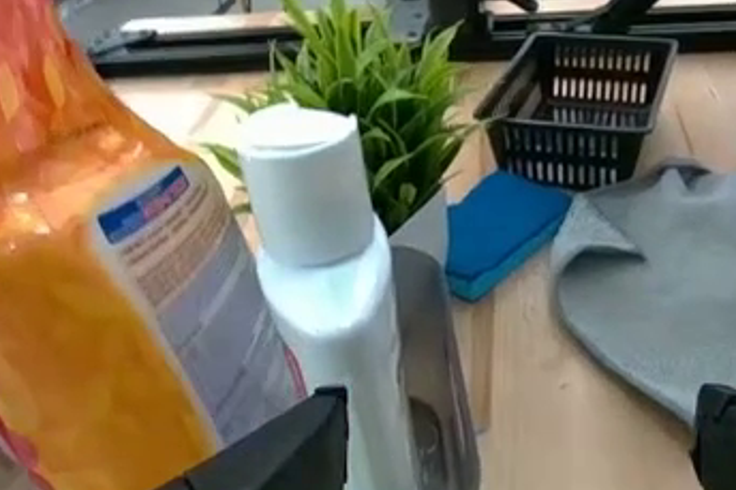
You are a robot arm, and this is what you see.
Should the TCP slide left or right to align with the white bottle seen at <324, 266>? Measured against the claw, the white bottle seen at <324, 266> lies left.
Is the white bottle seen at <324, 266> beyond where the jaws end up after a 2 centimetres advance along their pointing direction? yes
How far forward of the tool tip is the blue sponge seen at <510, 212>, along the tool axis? The along-axis distance from the fingertips to the blue sponge seen at <510, 212> works out to 0.314 metres.
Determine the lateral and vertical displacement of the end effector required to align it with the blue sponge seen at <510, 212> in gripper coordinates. In the tool frame, pointing the fingers straight at the blue sponge seen at <510, 212> calls for a shift of 0.018 metres right and 0.041 metres down.
